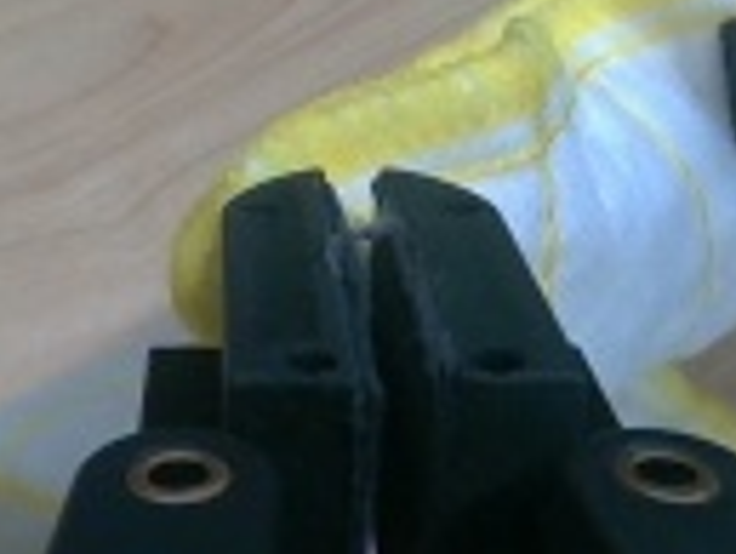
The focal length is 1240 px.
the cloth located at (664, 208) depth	16 centimetres
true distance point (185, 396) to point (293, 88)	20 centimetres
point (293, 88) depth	28 centimetres
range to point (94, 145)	26 centimetres
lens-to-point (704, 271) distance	17 centimetres
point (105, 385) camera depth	22 centimetres
